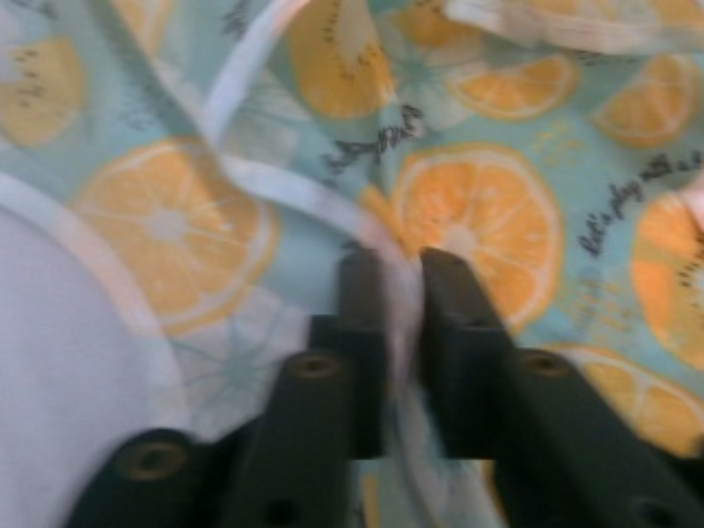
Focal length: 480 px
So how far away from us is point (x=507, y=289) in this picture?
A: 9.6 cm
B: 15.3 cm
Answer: A
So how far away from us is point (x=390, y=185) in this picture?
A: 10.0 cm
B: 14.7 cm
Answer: A
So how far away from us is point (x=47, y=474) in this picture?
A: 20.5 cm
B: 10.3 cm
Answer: B
